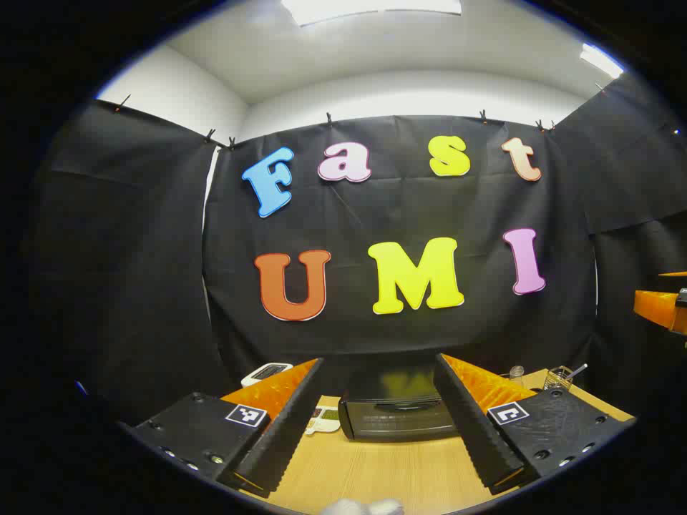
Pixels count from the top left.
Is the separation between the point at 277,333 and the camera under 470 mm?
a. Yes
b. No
b
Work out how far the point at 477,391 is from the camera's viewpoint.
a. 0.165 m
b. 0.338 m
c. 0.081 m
c
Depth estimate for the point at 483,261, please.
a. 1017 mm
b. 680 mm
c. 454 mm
b
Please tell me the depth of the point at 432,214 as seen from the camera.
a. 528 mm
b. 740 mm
b
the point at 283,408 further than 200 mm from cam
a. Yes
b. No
b
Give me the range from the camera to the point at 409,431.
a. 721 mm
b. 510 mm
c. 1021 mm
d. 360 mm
d
